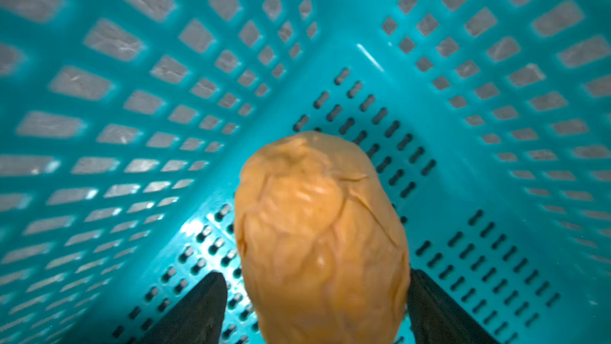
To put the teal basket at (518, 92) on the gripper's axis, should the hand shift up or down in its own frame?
up
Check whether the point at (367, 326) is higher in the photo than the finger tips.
no
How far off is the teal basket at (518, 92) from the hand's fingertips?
105 mm
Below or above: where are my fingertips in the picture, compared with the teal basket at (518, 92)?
below
